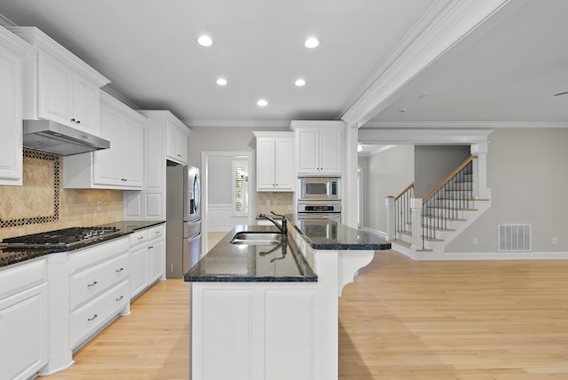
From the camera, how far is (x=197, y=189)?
4902 mm

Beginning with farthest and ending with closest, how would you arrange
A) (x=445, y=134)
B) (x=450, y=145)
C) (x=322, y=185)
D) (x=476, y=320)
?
(x=450, y=145) → (x=445, y=134) → (x=322, y=185) → (x=476, y=320)

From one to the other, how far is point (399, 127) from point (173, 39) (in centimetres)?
451

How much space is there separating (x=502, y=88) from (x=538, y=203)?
10.9 feet

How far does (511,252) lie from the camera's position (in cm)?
600

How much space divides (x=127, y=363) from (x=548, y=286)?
5.22 meters

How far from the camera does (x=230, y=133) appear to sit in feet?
17.7

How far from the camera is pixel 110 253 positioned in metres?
2.65

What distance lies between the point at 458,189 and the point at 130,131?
6.62m

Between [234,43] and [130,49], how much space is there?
981 millimetres

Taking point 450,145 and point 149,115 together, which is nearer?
point 149,115

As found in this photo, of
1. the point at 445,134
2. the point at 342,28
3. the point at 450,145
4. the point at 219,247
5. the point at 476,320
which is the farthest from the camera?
the point at 450,145

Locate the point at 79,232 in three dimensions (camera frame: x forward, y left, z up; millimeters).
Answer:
(2669, 1894, -390)

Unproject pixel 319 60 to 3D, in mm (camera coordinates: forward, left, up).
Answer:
(3019, -355, 1307)

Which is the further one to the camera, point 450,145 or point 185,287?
point 450,145

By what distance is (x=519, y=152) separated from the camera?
6007 millimetres

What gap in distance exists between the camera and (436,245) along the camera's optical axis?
236 inches

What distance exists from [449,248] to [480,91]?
3225 millimetres

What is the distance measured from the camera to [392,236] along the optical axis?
304 inches

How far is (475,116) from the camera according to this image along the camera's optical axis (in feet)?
17.8

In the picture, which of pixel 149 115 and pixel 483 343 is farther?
pixel 149 115

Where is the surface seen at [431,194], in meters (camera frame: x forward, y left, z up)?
(6.59, -3.16, -0.10)

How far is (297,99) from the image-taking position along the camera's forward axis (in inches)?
167
